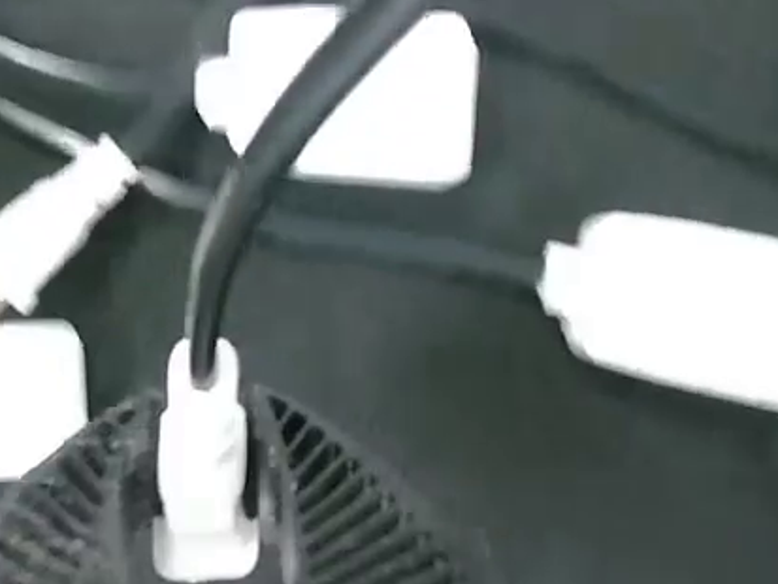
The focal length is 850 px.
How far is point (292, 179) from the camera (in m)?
0.200
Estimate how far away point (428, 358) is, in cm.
20.1
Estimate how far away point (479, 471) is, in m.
0.202
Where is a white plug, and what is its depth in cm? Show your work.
Position in the image: (204, 498)
Edges: (159, 460), (247, 460)
Size in pixels = 247 - 159 = 88 px
Real size ≈ 1.2 cm
Distance from the camera = focal length * real size / size in pixels = 850 * 1.2 / 88 = 11.6 cm
